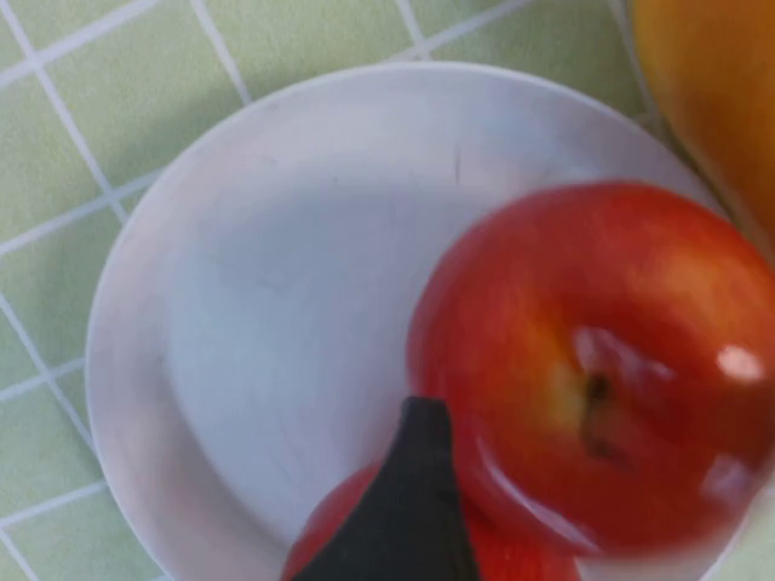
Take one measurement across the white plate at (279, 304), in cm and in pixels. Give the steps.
Actual size ~ 16.6 cm
Opposite edges: (103, 469), (566, 88)
Size in the image = sqrt((566 - 103)**2 + (469 - 88)**2) = 600 px
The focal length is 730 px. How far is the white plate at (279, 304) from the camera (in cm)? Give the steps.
Depth = focal length * actual size / size in the image = 730 * 16.6 / 600 = 20.2 cm
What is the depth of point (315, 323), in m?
0.217
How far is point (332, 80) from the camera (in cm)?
17.9
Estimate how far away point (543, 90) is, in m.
0.179
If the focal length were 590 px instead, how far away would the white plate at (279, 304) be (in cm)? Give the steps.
Depth = focal length * actual size / size in the image = 590 * 16.6 / 600 = 16.3 cm
